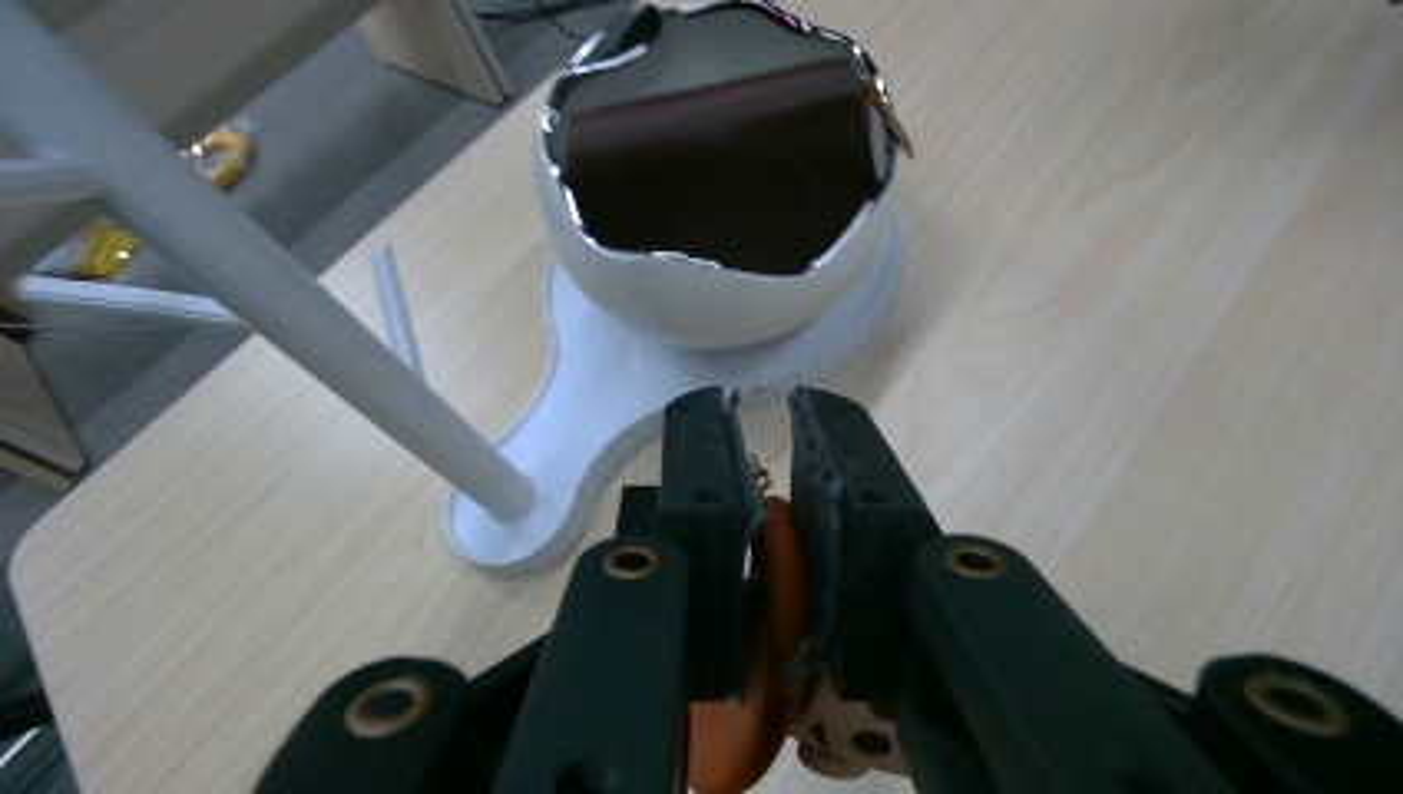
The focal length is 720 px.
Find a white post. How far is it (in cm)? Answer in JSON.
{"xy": [64, 120], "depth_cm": 13.2}
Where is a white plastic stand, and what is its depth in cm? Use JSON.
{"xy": [617, 375], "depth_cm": 30.6}
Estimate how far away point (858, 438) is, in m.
0.09
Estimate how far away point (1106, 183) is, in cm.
30.7
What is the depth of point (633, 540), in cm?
7.6
